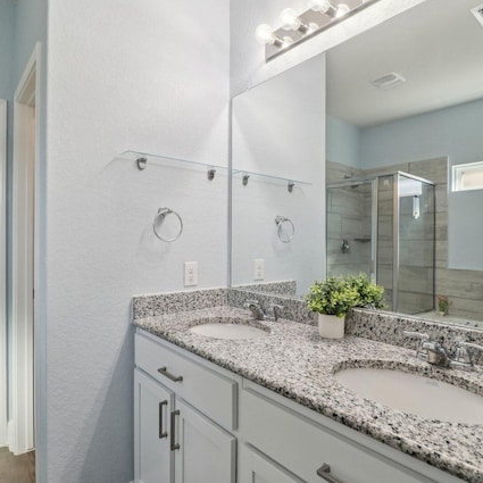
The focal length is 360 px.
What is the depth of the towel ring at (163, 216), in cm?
176.1
